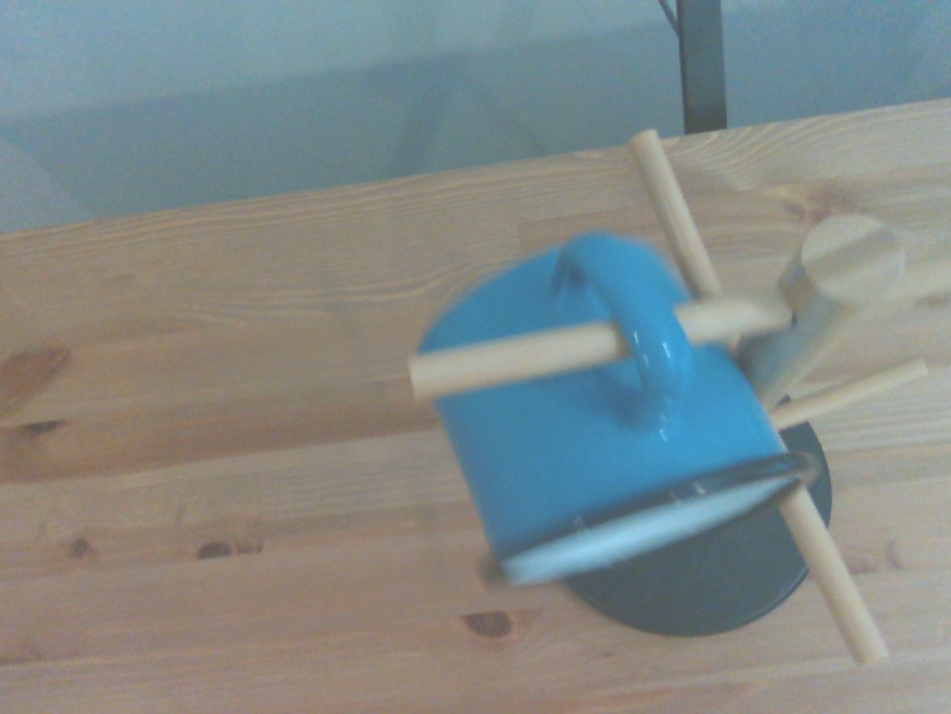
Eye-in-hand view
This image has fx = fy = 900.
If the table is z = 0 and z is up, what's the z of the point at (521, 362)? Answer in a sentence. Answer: The point at (521, 362) is 12.3 in above the table.
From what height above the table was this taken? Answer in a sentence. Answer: The camera is 19.5 in above the table.
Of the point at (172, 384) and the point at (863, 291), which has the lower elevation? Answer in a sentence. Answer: The one that's lower is the point at (172, 384).
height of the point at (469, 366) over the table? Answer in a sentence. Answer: Relative to the table, the height of the point at (469, 366) is 12.4 in.
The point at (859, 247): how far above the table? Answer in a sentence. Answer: The point at (859, 247) is 12.6 in above the table.
